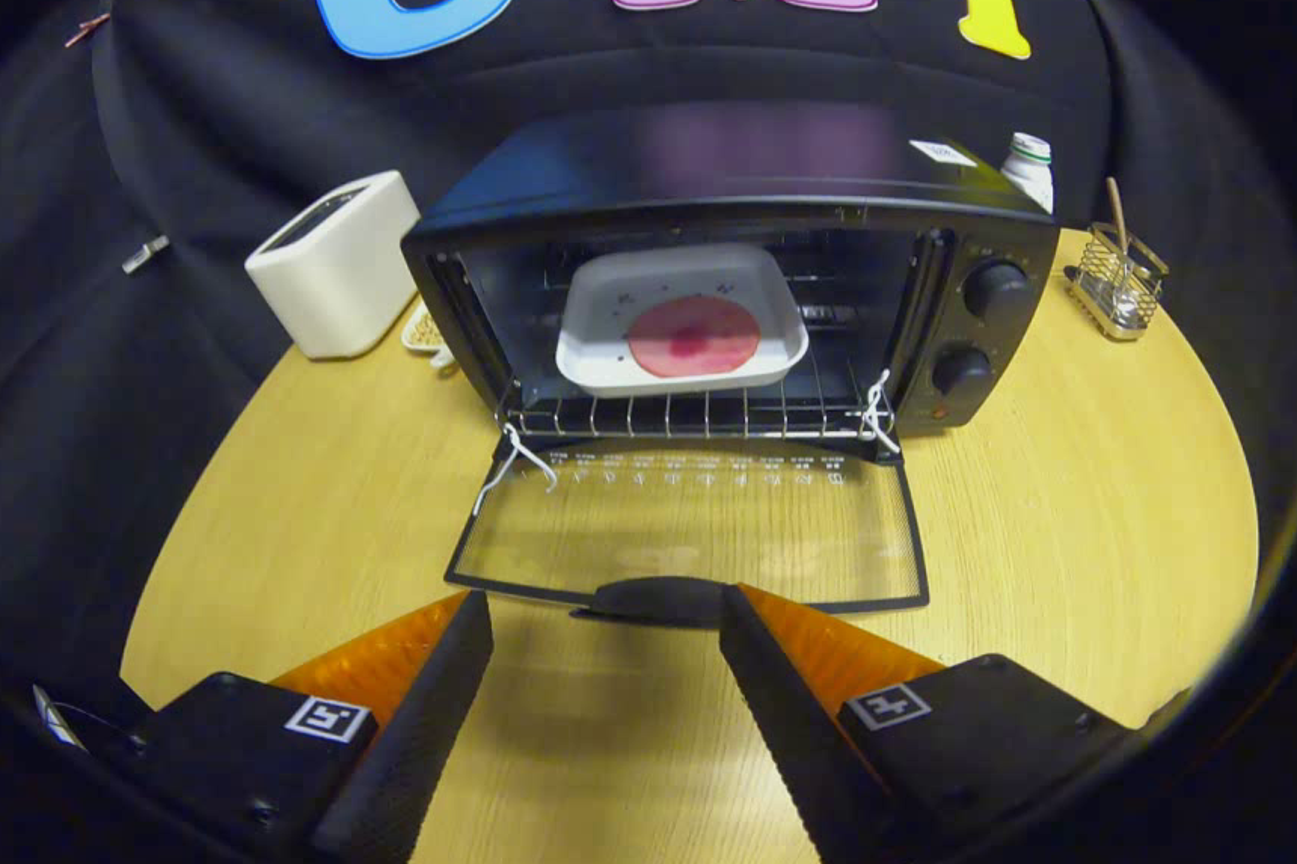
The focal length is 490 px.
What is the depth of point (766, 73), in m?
0.490
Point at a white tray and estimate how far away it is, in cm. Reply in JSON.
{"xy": [623, 282], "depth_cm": 34.5}
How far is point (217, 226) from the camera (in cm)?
53.7
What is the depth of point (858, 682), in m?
0.078
